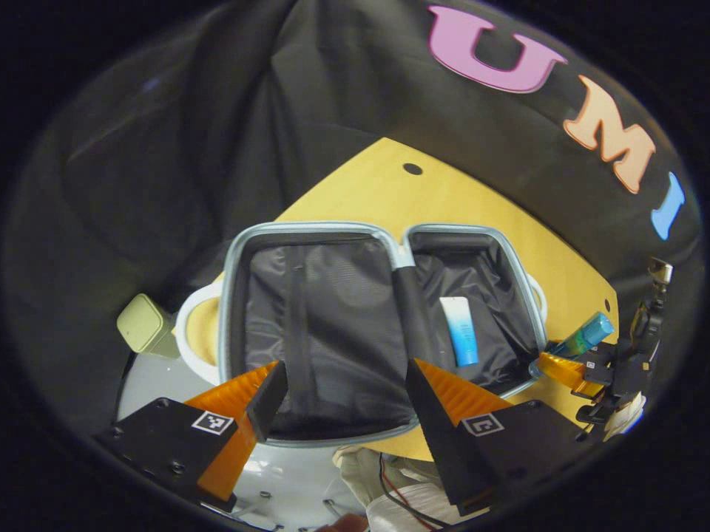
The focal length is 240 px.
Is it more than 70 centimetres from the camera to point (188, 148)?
no
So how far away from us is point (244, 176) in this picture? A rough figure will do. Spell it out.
seventy centimetres
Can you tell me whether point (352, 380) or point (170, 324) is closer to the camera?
point (352, 380)
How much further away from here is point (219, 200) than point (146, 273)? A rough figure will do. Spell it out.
fifteen centimetres
